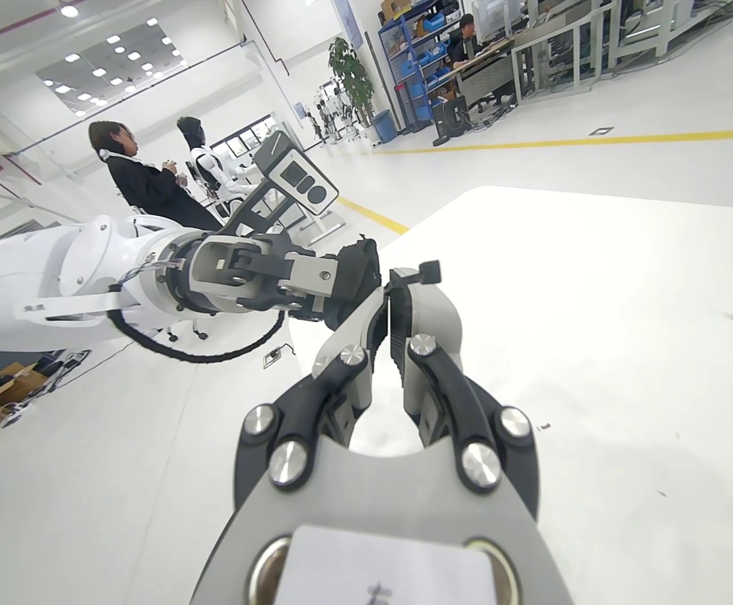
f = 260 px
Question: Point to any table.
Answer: x=572, y=298

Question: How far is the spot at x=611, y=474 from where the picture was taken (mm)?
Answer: 200

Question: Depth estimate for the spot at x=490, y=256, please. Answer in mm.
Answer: 449

